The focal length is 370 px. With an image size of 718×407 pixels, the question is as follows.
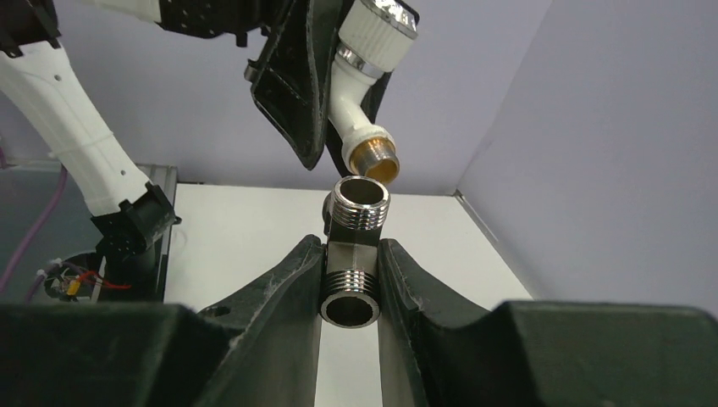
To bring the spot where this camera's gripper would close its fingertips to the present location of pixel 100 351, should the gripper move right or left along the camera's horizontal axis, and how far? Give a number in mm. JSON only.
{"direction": "left", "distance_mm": 19}

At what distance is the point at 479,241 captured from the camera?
34.51 inches

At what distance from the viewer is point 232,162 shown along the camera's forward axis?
80.6 centimetres

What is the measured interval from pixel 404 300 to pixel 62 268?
0.622 meters

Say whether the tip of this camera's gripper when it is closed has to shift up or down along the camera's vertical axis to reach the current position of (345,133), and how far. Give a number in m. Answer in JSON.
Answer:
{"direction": "up", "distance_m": 0.055}

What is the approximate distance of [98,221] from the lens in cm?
46.6

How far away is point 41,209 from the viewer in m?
0.600

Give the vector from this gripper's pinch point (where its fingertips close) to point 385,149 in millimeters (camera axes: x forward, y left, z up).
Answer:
(29, -17, 44)

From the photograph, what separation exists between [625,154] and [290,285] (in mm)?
736

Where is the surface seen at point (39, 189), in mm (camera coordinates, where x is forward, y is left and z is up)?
(632, 555, 22)

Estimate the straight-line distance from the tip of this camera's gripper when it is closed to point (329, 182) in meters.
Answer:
0.772

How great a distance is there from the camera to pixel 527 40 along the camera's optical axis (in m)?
0.811

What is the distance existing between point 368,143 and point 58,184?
2.328 ft

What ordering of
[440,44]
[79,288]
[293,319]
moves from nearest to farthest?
[293,319]
[79,288]
[440,44]

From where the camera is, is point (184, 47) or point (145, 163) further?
point (145, 163)

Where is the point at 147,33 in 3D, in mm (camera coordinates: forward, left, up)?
(606, 349, 282)

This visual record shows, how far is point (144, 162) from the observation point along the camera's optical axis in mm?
751

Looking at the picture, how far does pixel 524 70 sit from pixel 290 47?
77.4 cm

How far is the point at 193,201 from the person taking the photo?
72.0 cm

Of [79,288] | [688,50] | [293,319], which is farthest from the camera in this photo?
[688,50]

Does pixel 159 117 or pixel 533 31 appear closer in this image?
pixel 159 117

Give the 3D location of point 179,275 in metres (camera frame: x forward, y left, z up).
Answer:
(0.575, 0.279, -0.116)

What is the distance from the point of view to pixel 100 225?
46.8 centimetres

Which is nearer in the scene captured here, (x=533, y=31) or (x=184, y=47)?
(x=184, y=47)

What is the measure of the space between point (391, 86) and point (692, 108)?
1.671 ft

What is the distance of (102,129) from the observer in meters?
0.434

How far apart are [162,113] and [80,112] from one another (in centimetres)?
29.8
